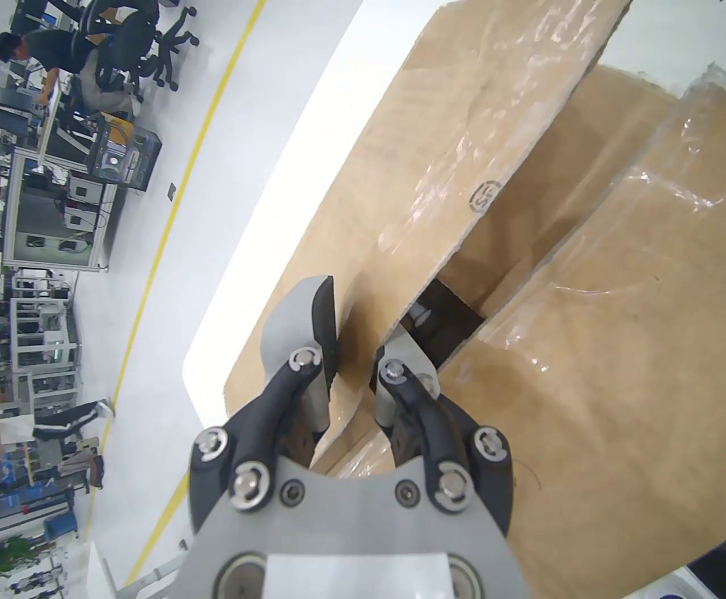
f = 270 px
- viewer distance to pixel (x=131, y=91): 2.49 metres
- pixel (x=176, y=363) depth value: 1.94 metres
- pixel (x=60, y=329) camera distance: 3.53 metres
